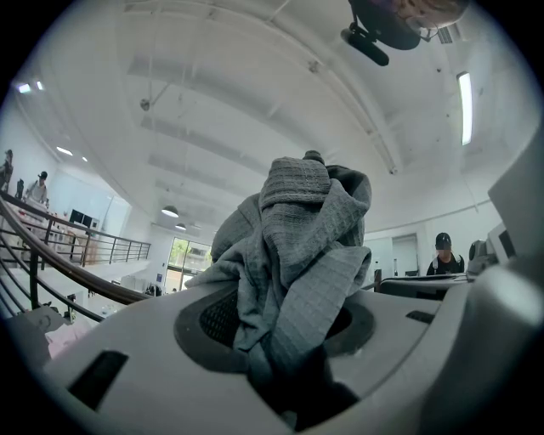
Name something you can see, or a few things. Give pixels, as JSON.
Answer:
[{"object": "grey garment", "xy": [300, 247]}]

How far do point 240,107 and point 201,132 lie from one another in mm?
1241

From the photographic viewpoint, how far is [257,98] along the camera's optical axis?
5.373 feet

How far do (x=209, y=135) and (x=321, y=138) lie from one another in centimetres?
242.5

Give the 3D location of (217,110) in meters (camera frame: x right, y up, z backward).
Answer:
(-1.048, 1.964, -1.877)

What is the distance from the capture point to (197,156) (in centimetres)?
300.2

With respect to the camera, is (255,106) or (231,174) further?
(231,174)

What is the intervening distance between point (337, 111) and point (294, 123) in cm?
76.5

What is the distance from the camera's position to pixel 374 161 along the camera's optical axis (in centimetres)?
227.9

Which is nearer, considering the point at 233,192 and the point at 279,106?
the point at 279,106

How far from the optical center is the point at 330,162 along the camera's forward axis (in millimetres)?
2772

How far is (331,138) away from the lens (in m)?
2.139

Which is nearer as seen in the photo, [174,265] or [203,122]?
[203,122]

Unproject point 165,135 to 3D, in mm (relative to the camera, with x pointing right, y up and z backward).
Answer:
(-2595, 1916, -2229)

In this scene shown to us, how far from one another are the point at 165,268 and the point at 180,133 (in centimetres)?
615.5

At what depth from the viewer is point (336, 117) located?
5.607 ft

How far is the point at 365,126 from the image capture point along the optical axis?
1.567m

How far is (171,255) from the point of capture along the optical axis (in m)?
5.273
